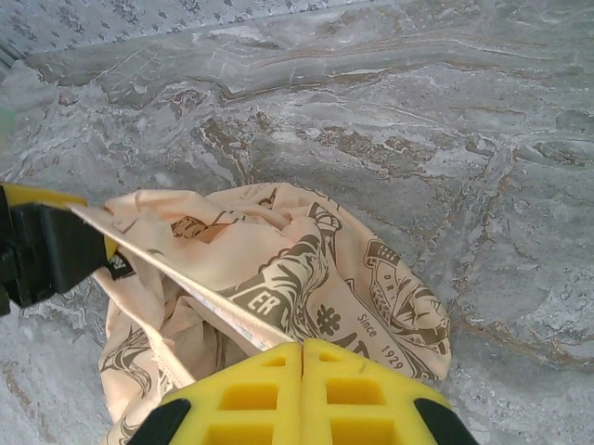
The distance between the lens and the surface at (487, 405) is 25.1 centimeters.
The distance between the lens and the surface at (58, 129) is 53.8 centimeters.
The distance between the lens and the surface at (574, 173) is 29.7 centimeters.
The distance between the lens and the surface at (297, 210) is 32.1 centimeters.
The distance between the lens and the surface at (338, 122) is 39.0 centimeters.
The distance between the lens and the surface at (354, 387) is 7.2 centimeters.
